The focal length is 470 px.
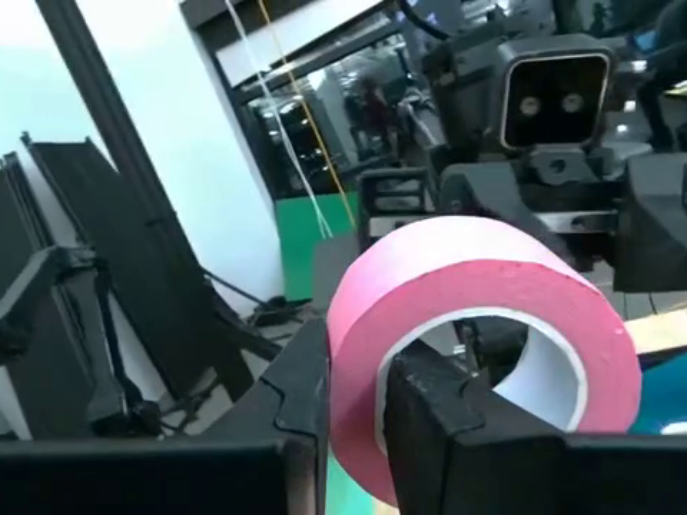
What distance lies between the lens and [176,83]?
3261mm

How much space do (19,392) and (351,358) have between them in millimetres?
3158

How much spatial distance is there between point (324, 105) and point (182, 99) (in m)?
1.050

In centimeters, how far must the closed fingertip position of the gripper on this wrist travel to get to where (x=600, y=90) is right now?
18.8

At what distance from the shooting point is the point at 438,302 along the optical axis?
0.084m

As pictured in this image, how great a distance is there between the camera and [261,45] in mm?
3401

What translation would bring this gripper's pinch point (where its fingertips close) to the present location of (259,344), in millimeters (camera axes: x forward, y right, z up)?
(513, -117, -99)

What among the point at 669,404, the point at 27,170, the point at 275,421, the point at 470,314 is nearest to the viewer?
the point at 275,421

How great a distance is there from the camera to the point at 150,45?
10.322 ft

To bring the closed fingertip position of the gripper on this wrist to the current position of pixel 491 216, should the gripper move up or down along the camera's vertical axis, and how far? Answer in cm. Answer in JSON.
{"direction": "up", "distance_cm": 3.5}

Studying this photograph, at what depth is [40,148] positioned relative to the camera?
239.2cm

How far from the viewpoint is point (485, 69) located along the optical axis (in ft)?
0.916

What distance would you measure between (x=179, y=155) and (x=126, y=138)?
117.20 inches

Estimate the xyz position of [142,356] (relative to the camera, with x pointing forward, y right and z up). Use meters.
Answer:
(2.835, -1.270, -0.628)

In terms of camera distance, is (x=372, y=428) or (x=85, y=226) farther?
(x=85, y=226)

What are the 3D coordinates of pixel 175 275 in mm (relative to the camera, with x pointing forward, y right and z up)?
(599, -223, -24)

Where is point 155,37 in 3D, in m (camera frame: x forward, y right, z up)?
(3.162, -1.327, 1.547)

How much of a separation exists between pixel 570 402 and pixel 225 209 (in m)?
3.569

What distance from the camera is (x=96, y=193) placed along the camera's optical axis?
267.4 cm

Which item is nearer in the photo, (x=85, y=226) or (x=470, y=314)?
(x=470, y=314)

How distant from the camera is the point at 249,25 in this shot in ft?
11.018

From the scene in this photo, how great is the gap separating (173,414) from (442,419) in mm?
3244

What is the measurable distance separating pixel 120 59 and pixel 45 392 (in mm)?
2200

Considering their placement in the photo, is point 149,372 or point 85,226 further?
point 149,372

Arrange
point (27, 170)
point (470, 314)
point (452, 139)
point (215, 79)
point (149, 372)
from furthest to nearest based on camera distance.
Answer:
point (215, 79)
point (149, 372)
point (27, 170)
point (452, 139)
point (470, 314)

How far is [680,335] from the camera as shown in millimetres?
639

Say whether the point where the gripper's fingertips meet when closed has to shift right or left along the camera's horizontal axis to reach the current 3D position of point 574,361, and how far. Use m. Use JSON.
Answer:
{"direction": "right", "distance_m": 0.041}
